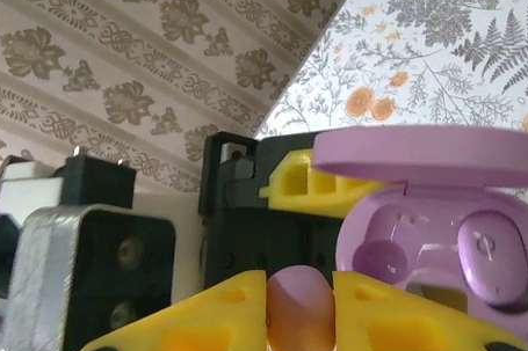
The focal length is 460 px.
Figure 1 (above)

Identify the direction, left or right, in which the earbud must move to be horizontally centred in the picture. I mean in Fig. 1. Left
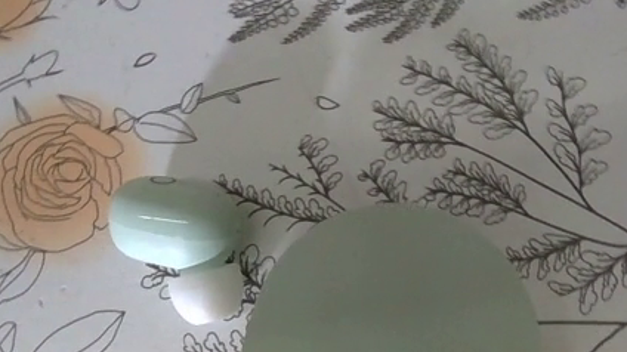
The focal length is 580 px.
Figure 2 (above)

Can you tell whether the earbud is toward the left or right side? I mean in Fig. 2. Left
